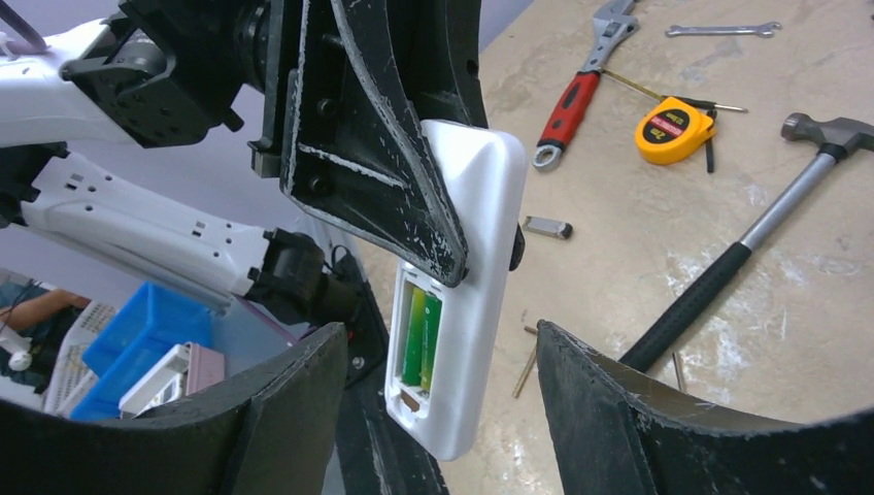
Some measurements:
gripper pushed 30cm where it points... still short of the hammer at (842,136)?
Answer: no
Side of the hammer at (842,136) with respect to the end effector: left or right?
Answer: right
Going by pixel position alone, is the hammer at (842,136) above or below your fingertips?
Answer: above
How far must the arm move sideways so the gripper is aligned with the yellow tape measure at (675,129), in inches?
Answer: right 8.1in
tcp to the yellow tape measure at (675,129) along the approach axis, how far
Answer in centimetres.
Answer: 26.6cm
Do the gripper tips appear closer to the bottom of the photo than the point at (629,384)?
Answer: no
